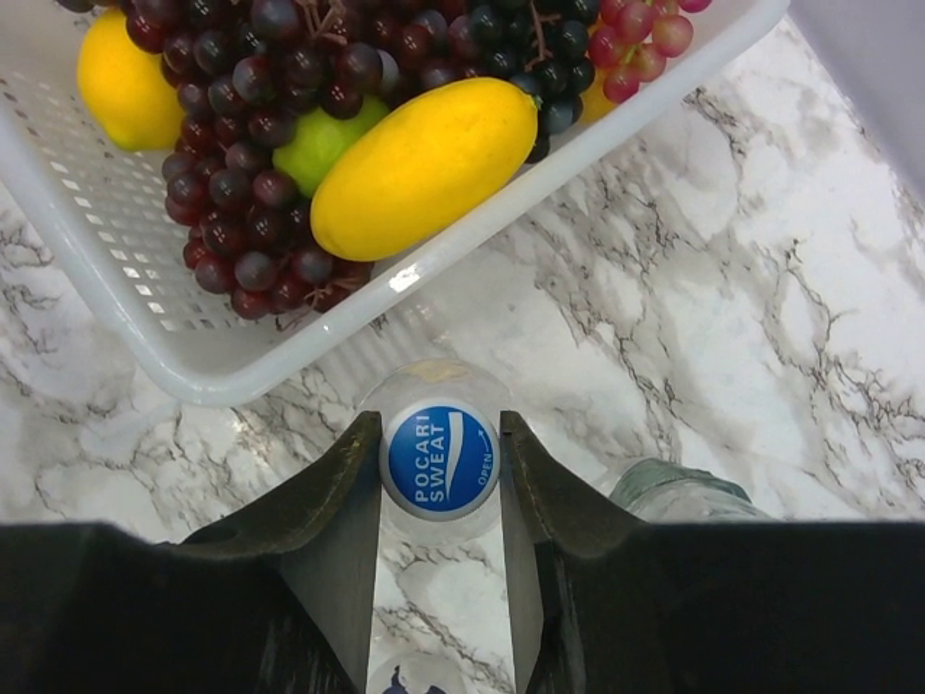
Operator: To touch the yellow fruit at (428, 166), would the camera have to travel farther than the blue bottle cap at (441, 460) is from it?
[1] yes [2] no
Robot: 1
Operator: If the photo were rotated 180 degrees, which side would the white fruit basket at (217, 369) end up on, left or right?
[1] right [2] left
Robot: 1
Operator: With pixel rows counted downward from the top edge, which has the smaller row number, the blue bottle cap at (441, 460) or the yellow fruit at (428, 166)?
[1] the yellow fruit [2] the blue bottle cap
Robot: 1
Operator: A robot ignoring depth compares the image sizes of the blue bottle cap at (441, 460) and the yellow fruit at (428, 166). Would it overestimate or underestimate the true size of the blue bottle cap at (441, 460) relative to the yellow fruit at (428, 166)?
[1] underestimate [2] overestimate
Robot: 2
